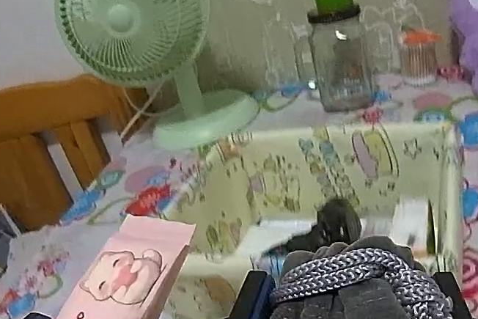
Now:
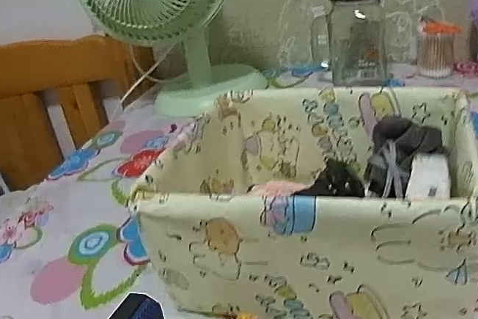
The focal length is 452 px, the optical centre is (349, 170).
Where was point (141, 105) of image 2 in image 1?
[140, 139]
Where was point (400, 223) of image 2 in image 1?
hidden
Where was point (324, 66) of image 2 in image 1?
[311, 86]
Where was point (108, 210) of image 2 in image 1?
hidden
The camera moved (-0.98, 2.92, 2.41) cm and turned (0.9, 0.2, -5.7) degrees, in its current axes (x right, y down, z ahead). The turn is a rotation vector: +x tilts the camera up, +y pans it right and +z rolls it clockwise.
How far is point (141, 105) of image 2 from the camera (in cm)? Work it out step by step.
In image 1: (140, 139)
Lens distortion: too large to triangulate
Estimated depth ≈ 64.6 cm
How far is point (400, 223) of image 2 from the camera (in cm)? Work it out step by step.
In image 1: hidden, so can't triangulate
Estimated depth ≈ 21.2 cm
